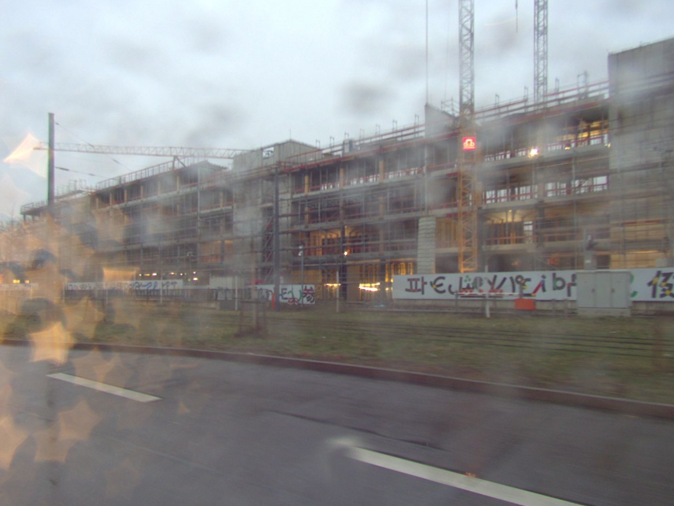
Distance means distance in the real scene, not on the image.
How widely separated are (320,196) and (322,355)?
163 ft

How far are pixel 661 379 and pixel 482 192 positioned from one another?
42.2 metres

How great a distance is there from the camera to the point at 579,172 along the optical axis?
4219 centimetres

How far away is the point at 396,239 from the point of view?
59.2 meters

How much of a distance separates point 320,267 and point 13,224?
34.5 meters

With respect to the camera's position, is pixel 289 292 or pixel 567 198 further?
pixel 289 292

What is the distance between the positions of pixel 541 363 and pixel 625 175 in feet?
120

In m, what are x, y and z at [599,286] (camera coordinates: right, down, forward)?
(12.20, 1.54, 24.68)

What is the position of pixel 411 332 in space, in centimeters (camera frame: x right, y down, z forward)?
(257, 270, 1804)

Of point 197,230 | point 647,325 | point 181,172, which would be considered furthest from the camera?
point 181,172

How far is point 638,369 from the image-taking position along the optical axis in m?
9.04

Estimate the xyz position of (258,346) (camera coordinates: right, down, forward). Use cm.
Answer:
(-187, 217, 1215)

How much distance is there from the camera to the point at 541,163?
44981mm

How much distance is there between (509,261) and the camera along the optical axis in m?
54.4

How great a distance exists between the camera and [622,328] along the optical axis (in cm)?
1931

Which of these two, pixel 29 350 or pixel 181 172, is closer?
pixel 29 350

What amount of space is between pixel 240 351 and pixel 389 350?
146 inches

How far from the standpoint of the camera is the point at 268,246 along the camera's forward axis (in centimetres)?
7187

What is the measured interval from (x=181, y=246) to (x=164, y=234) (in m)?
4.90

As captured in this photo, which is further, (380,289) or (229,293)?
(229,293)

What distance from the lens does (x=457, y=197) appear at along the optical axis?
152 feet

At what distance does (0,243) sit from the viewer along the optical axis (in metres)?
27.2

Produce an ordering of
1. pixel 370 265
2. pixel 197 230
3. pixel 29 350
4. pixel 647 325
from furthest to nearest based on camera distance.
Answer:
pixel 197 230, pixel 370 265, pixel 647 325, pixel 29 350
